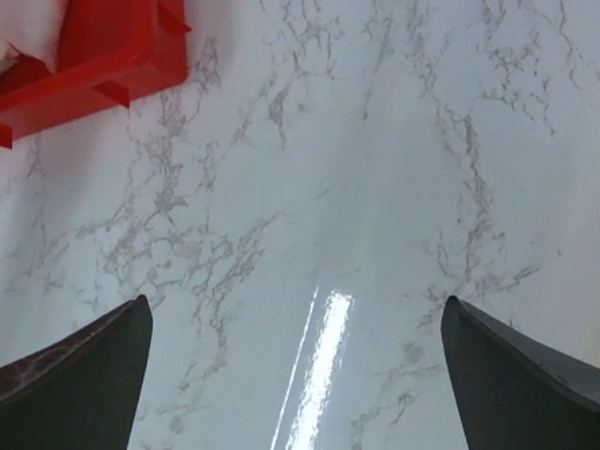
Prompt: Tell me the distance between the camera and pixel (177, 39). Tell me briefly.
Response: Looks like 17.5 in.

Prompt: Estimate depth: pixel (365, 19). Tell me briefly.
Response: Depth: 15.9 in.

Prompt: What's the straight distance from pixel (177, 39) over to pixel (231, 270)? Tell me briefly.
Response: Looks like 7.8 in.

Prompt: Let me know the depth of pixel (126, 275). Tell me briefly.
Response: Depth: 17.7 in.

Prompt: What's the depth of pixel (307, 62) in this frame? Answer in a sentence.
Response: Its depth is about 16.4 in.

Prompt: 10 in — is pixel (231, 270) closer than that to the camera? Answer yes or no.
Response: No

